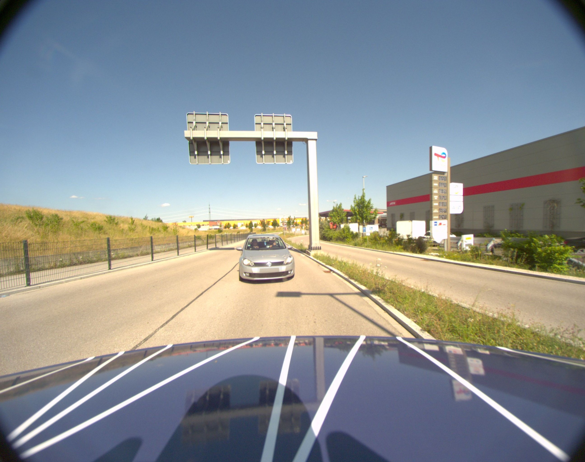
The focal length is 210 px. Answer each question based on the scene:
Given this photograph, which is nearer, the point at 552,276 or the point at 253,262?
the point at 253,262

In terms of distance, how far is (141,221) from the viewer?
32.3 metres

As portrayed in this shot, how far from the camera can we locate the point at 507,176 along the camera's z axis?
20847 millimetres

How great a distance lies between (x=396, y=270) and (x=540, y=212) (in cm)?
2102

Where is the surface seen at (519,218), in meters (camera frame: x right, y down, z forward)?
(22.04, -1.45, 20.07)

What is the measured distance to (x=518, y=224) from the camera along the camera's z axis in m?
20.1

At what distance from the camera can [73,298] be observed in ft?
17.9

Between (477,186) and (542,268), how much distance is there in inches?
835

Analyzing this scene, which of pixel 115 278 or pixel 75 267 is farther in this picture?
pixel 75 267

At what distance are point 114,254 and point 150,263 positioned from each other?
183 inches

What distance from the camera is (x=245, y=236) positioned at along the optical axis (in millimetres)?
42378

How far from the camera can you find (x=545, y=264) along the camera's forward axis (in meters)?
7.70

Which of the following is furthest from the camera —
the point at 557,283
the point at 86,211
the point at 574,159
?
the point at 86,211

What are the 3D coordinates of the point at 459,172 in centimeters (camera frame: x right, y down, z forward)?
(2081, -768, 2583)

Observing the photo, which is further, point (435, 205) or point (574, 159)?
point (574, 159)

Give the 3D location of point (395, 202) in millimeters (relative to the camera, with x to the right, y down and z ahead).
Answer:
(18834, -5704, 37807)

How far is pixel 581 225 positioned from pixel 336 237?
19920 mm

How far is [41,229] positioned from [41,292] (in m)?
15.1

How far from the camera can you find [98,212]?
105ft

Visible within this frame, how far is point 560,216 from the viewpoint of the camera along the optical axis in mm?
17355

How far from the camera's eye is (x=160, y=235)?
29.9m

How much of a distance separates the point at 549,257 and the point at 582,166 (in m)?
16.8

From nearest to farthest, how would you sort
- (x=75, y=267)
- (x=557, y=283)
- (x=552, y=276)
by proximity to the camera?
(x=557, y=283)
(x=552, y=276)
(x=75, y=267)
